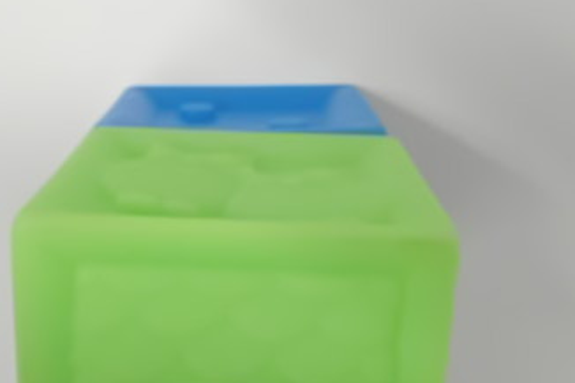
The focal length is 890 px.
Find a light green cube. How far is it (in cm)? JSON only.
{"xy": [237, 295], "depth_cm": 10.9}
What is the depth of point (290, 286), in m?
0.108
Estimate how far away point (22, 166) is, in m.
0.215
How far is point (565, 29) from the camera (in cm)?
20.6
